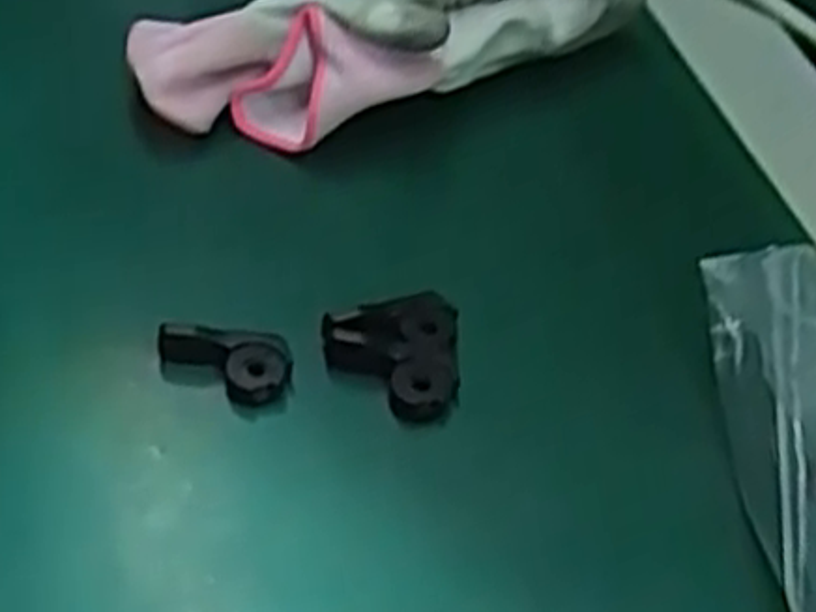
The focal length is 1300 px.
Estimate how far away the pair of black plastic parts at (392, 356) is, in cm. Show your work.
Edge pixels: (324, 357), (458, 357)
Real span ≈ 4.6 cm
Span in the image = 458 - 324 = 134 px
Distance = focal length * real span / span in the image = 1300 * 4.6 / 134 = 44.6 cm
